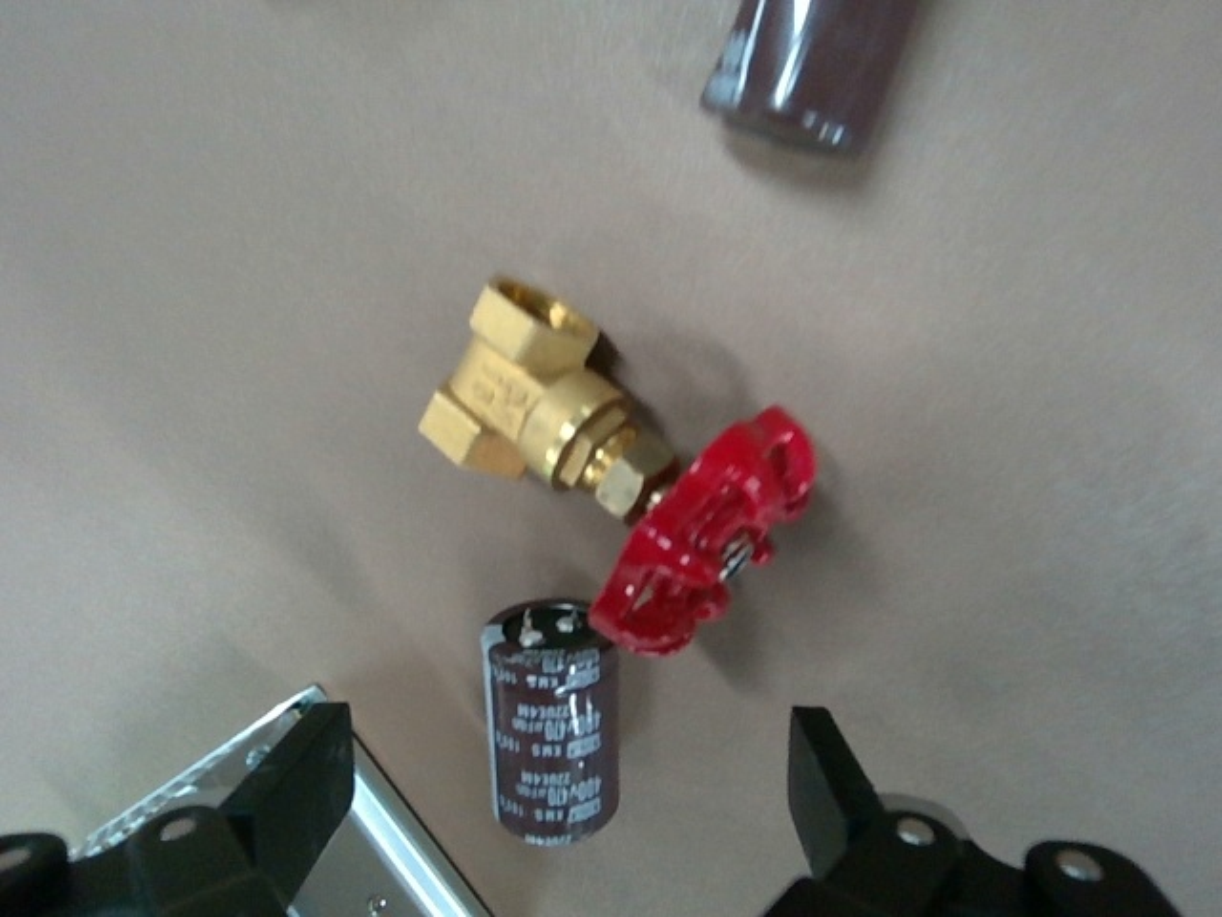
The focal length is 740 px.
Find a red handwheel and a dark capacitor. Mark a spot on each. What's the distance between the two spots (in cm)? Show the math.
Red handwheel: at (707, 530), depth ≈ 11.6 cm
Dark capacitor: at (554, 723), depth ≈ 15.4 cm
Offset across the image ≈ 5.1 cm
Depth offset = 15.4 - 11.6 = 3.8 cm
Distance = √(offset across the image² + depth offset²) = √(5.1² + 3.8²) = 6.4 cm
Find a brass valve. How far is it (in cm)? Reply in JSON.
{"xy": [547, 405], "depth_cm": 13.9}
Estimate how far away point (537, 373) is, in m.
0.141
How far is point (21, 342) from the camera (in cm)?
20.3
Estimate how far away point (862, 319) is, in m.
0.142
